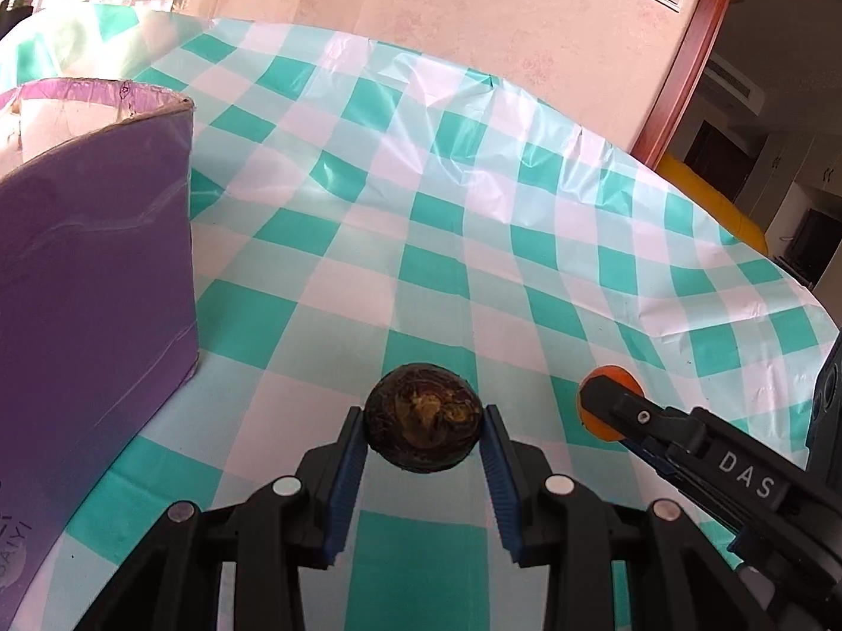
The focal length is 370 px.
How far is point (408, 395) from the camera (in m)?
0.114
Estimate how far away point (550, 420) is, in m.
0.207
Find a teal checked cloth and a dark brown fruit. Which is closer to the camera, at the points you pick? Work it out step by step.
Teal checked cloth: pixel (389, 205), depth ≈ 35.7 cm
Dark brown fruit: pixel (421, 412), depth ≈ 11.0 cm
Comparison: 11.0 < 35.7
Closer: dark brown fruit
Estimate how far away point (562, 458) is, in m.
0.186
